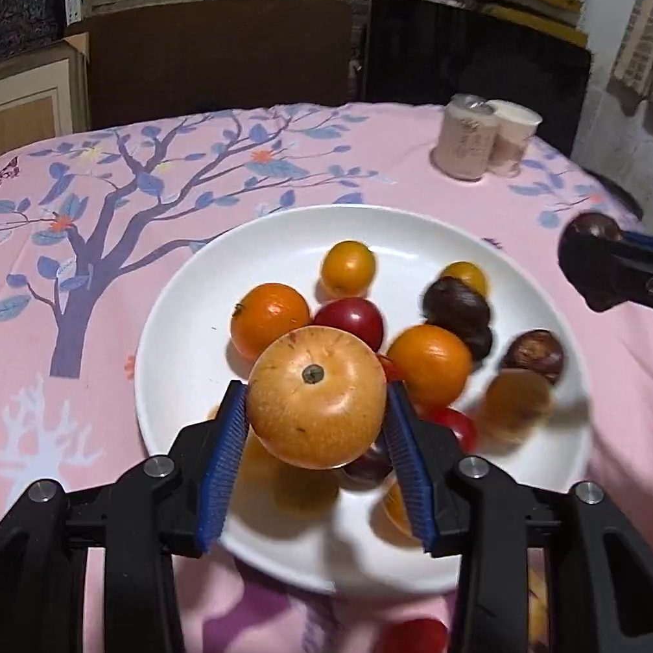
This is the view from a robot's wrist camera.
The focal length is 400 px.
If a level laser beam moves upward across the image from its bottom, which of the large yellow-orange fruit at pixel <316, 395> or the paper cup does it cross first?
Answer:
the large yellow-orange fruit
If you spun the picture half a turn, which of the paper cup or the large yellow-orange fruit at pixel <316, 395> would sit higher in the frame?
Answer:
the large yellow-orange fruit
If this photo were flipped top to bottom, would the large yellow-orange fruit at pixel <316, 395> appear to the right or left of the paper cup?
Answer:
left
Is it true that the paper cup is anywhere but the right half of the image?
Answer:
no
